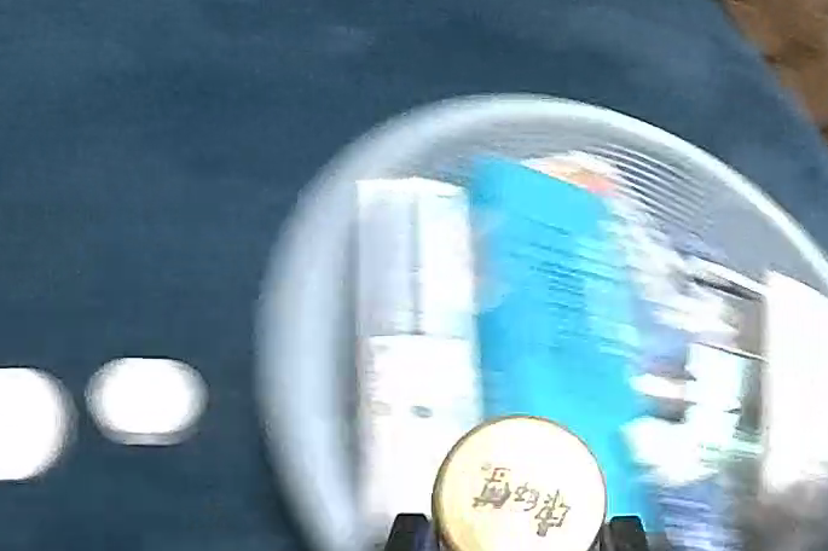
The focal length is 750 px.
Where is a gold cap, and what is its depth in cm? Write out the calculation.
Location: (519, 498)
Endpoints: (432, 502), (606, 502)
Size in the image = 606 - 432 = 174 px
Real size ≈ 2.9 cm
Distance = focal length * real size / size in the image = 750 * 2.9 / 174 = 12.5 cm
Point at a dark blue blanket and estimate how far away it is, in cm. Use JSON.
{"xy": [71, 127], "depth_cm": 28.6}
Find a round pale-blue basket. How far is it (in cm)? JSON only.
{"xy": [313, 272], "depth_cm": 22.2}
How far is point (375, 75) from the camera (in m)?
0.384
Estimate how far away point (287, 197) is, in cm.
32.1
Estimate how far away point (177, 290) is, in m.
0.276
